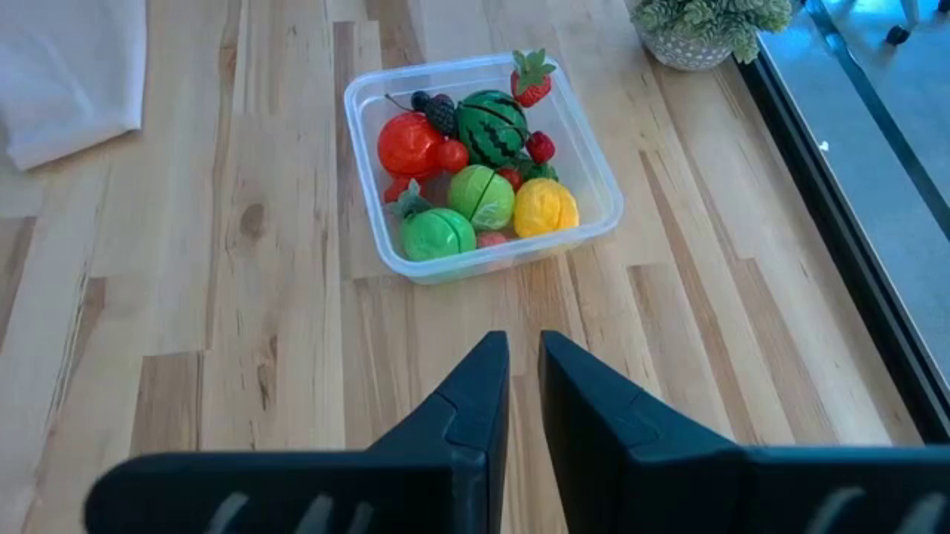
If someone behind the camera can't find the potted plant, should I say check to the right or left of the striped dark green melon?
[A] right [B] left
A

A person faces the camera. To push the produce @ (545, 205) toward the potted plant, which way should they slide it, their left or right?
[A] left [B] right
A

